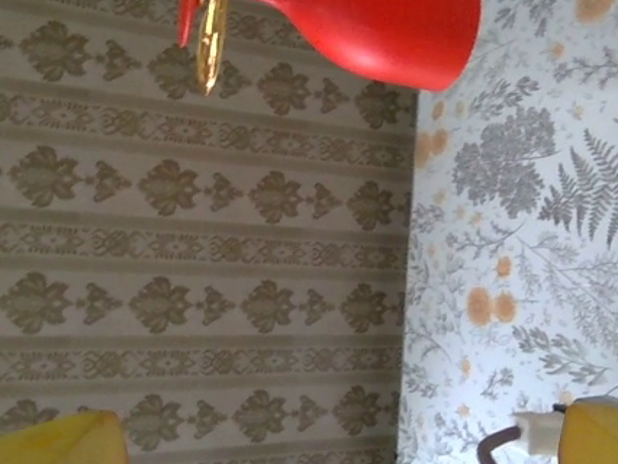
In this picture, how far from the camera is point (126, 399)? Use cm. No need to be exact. 68 centimeters
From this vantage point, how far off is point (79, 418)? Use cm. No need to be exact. 9 centimeters
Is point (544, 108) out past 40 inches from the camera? nope
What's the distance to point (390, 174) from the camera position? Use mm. 795 millimeters
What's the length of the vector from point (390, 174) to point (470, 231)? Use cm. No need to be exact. 22 centimeters
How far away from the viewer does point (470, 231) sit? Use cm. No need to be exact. 60 centimeters
